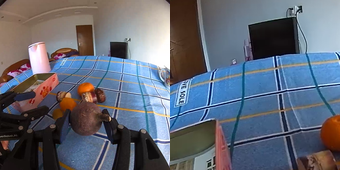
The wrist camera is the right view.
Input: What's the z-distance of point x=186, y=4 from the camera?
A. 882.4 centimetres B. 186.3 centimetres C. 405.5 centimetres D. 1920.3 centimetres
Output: C
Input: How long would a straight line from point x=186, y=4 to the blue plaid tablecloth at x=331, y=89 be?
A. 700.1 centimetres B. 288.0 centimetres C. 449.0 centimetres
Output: C
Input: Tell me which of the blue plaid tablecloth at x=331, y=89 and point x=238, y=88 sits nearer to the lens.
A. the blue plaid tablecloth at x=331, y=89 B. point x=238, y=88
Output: A
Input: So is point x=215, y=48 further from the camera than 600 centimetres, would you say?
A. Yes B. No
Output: B
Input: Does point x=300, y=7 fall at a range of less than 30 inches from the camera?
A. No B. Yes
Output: A
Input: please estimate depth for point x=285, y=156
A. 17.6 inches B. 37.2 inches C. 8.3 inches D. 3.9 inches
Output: C
